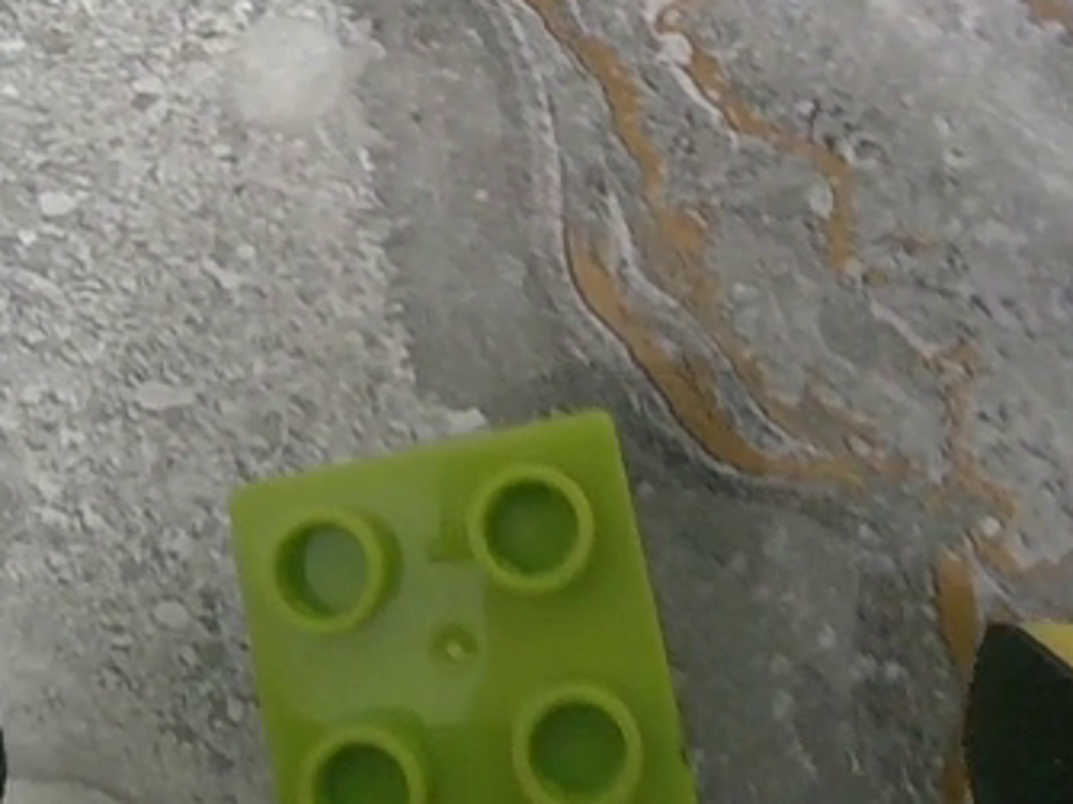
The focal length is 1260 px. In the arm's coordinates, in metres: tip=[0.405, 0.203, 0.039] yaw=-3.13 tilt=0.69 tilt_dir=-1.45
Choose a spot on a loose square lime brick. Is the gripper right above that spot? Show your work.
Loose square lime brick: pixel (459, 642)
Spot straight below the gripper: (480, 694)
Gap right in the picture ~ -0.001 m
Gap up in the picture ~ 0.004 m
Picture right, in the arm's axes = (cos(yaw), sin(yaw)) = (cos(-3.13), sin(-3.13)) = (-1.000, -0.012)
Picture up, in the arm's axes = (-sin(yaw), cos(yaw)) = (0.012, -1.000)
Move = gap right * picture right + gap up * picture up = -0.001 * (-1.000, -0.012) + 0.004 * (0.012, -1.000) = (0.001, -0.004) m
New position = tip + move = (0.405, 0.203) + (0.001, -0.004) = (0.406, 0.199) m
Distance to move = sqrt(0.001**2 + (-0.004)**2) = 0.004 m
Lined up (within 0.02 m)? 0.004 < 0.02, so yes
